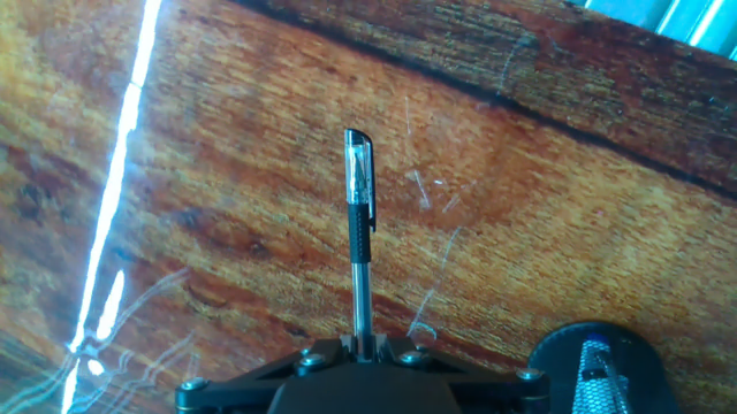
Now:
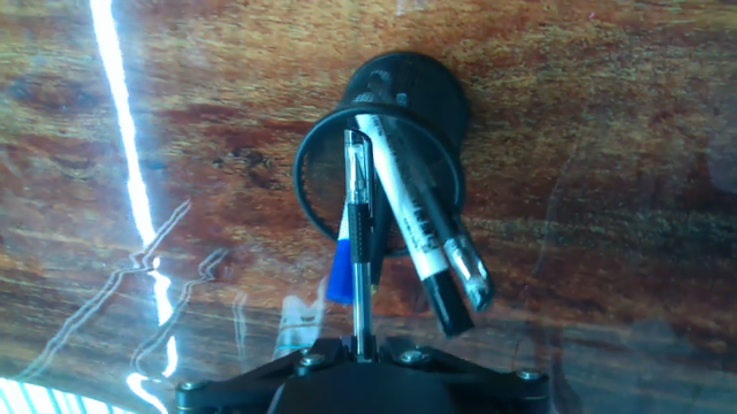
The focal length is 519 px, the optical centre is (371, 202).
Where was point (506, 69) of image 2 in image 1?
[713, 374]
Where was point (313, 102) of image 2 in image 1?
[502, 335]
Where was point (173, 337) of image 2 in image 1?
out of view
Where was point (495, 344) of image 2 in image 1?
out of view
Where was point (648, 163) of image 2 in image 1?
out of view
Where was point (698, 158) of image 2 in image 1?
out of view
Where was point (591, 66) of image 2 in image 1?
out of view
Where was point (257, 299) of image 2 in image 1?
out of view
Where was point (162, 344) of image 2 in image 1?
out of view
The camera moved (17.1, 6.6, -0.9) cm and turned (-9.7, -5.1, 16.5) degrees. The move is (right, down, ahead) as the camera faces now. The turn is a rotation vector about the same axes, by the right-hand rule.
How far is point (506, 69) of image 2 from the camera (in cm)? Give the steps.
Match in image 1: (713, 374)
Lens distortion: small
Without the rotation = (713, 374) rotated by (9.7, 5.1, -16.5) degrees = (798, 177)
Disparity in x = 798 − 506 = 292 px
Pixels from centre = 798 − 371 = 427 px
Depth = (focal length × move right − pixels from centre × move ahead) / disparity = (519 × 17.1 − 427 × (-0.9)) / 292 = (8874.9 − (-384.3)) / 292 = 9259.2 / 292 = 31.7 cm
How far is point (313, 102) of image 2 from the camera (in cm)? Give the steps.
Match in image 1: (502, 335)
Lens distortion: small
Without the rotation = (502, 335) rotated by (9.7, 5.1, -16.5) degrees = (569, 199)
Disparity in x = 569 − 313 = 256 px
Pixels from centre = 569 − 371 = 198 px
Depth = (focal length × move right − pixels from centre × move ahead) / disparity = (519 × 17.1 − 198 × (-0.9)) / 256 = (8874.9 − (-178.2)) / 256 = 9053.1 / 256 = 35.4 cm
